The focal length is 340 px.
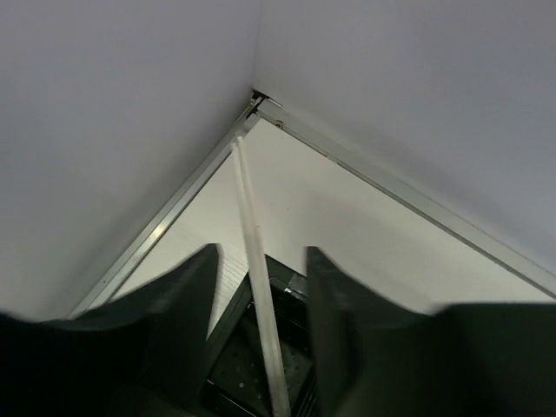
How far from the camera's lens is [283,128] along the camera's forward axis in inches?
16.64

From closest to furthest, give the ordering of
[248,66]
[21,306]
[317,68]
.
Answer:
[21,306] < [317,68] < [248,66]

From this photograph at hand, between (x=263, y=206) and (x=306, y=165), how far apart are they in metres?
0.07

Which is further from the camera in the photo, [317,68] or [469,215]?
[469,215]

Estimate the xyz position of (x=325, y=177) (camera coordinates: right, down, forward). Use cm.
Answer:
(5.8, -4.1, 39.0)

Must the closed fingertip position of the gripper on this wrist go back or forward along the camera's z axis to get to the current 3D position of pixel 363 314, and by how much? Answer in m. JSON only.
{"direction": "back", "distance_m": 0.076}

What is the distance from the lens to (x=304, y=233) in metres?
0.36

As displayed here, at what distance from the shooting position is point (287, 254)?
1.145 feet

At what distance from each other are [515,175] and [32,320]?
461 mm

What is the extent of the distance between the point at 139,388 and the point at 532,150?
1.146 feet

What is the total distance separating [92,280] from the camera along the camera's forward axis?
327 millimetres

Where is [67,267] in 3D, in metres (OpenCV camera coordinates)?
(-0.182, 0.047, 0.294)

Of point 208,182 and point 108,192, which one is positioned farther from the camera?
point 208,182

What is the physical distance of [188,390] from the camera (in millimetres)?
101

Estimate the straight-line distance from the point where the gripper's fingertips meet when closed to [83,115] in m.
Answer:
0.16

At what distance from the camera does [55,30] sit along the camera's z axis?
0.17 metres

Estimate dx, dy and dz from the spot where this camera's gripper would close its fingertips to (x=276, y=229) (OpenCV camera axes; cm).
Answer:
(0.7, 0.0, 20.8)

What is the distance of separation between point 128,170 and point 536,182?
37.5cm

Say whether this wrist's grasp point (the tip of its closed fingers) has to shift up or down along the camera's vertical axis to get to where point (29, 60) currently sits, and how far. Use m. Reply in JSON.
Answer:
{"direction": "up", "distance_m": 0.093}

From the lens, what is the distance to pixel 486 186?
0.35m

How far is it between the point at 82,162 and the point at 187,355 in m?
0.20

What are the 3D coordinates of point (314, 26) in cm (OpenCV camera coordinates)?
(3.7, -17.7, 31.8)

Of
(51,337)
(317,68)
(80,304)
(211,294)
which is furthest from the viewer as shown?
(317,68)

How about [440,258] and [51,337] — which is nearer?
[51,337]

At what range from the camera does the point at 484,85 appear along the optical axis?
272mm

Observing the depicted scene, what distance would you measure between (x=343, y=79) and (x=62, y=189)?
275 millimetres

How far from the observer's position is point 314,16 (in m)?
0.31
